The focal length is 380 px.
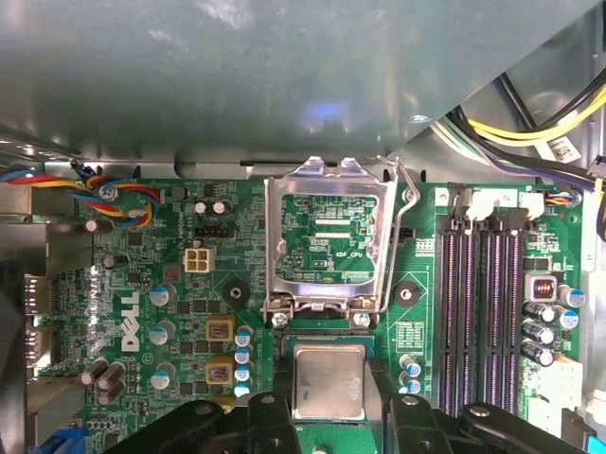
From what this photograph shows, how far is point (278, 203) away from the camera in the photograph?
0.139m

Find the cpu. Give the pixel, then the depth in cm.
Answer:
(329,381), 15.6 cm

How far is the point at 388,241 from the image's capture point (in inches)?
5.54

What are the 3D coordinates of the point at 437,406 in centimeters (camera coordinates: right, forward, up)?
(5.8, 16.1, -7.6)

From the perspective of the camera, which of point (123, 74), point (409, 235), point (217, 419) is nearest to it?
point (123, 74)

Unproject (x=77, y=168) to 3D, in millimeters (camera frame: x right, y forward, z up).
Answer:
(-89, 146, 25)

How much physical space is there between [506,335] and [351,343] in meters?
0.068

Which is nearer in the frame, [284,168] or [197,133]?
[197,133]

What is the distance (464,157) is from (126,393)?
0.612ft

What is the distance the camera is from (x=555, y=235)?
0.548 feet

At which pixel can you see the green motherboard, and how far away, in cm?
(169, 284), 16.2 cm

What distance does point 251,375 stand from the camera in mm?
163

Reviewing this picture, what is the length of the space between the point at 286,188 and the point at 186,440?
85mm

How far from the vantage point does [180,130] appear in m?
0.111

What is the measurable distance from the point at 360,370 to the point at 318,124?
0.104 metres

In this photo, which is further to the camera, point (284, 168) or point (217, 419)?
point (284, 168)

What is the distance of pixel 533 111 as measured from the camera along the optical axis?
176 millimetres

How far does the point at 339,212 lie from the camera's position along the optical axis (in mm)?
164

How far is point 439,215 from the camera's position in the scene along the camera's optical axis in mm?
163
